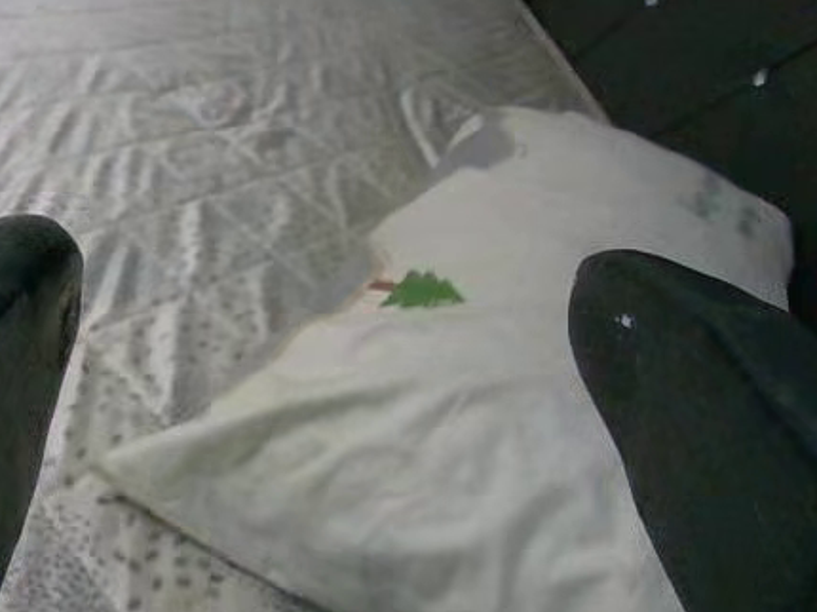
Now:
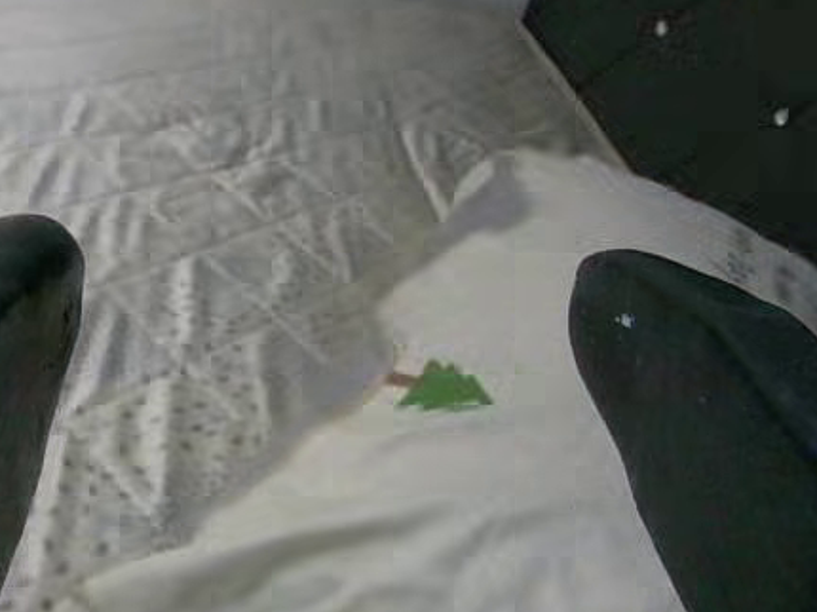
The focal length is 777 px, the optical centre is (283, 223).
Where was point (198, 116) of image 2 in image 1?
[206, 80]
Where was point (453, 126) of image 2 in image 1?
[449, 93]
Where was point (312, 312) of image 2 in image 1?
[310, 251]
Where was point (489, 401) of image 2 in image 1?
[461, 300]
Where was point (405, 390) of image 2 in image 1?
[387, 293]
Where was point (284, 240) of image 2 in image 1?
[285, 189]
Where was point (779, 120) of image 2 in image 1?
[758, 81]
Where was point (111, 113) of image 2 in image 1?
[123, 75]
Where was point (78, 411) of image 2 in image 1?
[94, 327]
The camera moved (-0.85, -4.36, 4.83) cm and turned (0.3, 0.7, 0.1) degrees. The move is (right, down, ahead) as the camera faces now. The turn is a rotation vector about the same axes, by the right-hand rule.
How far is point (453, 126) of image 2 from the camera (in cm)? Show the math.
In image 1: (449, 93)
Lens distortion: small
With the camera's turn undone = (449, 93) rotated by (-0.3, -0.7, -0.1) degrees = (439, 97)
Shift in y = 97 - 126 = -29 px
Pixels from centre = 97 - 223 = -126 px
Depth = (focal length * move down - pixels from centre * move ahead) / shift = (777 * (-4.36) - (-126) * 4.83) / (-29) = (-3387.72 - (-608.58)) / (-29) = -2779.14 / (-29) = 95.8 cm
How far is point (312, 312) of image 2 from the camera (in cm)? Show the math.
In image 1: (310, 251)
Lens distortion: small
With the camera's turn undone = (310, 251) rotated by (-0.3, -0.7, -0.1) degrees = (301, 255)
Shift in y = 255 - 312 = -57 px
Pixels from centre = 255 - 223 = 32 px
Depth = (focal length * move down - pixels from centre * move ahead) / shift = (777 * (-4.36) - 32 * 4.83) / (-57) = (-3387.72 - 154.56) / (-57) = -3542.28 / (-57) = 62.1 cm
